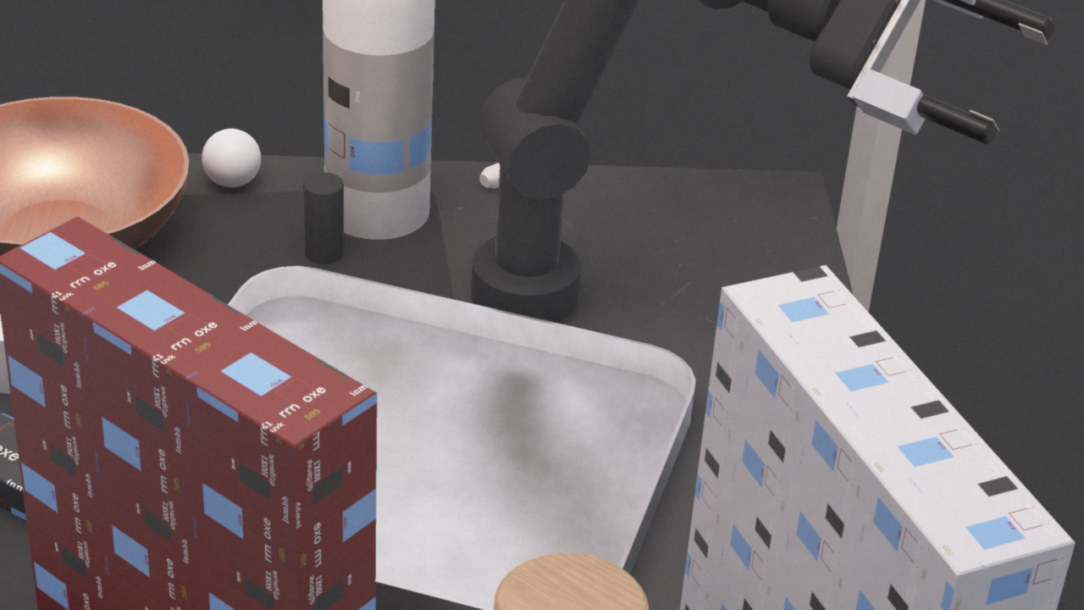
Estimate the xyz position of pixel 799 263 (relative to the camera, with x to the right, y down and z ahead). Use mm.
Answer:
(184, -30, 1478)

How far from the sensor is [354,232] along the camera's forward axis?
1.471 meters

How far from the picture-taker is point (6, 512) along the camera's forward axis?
4.011 ft

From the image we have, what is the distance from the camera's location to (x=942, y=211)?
324.0cm

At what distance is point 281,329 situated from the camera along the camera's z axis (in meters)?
1.375

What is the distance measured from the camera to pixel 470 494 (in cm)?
125.3

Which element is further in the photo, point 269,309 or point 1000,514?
point 269,309

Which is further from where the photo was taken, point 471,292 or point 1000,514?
point 471,292

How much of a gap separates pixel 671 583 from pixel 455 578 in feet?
0.416

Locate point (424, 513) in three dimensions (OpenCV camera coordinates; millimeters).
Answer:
(-70, 125, 1237)

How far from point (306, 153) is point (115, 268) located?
7.628 ft

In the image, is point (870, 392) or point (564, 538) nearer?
point (870, 392)

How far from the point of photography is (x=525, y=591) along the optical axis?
0.979 metres

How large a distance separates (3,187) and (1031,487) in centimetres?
164.1

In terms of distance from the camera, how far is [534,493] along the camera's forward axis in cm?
125.7

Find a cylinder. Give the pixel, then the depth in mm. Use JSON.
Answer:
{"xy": [323, 218], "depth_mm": 1420}

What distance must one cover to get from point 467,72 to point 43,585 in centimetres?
248.6

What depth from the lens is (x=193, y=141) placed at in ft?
10.789
